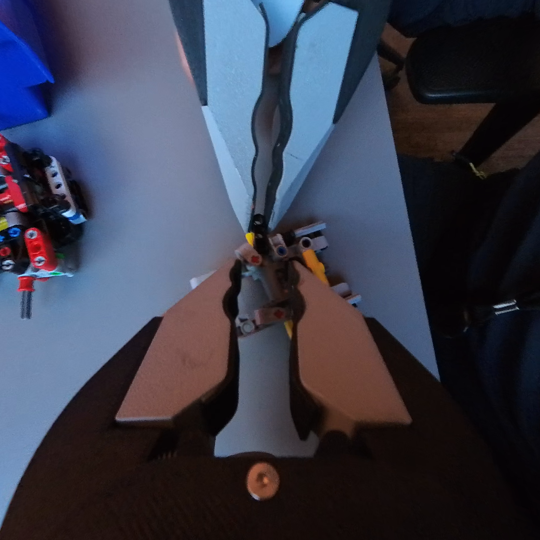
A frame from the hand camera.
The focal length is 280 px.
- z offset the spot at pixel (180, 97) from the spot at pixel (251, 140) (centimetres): 7.3
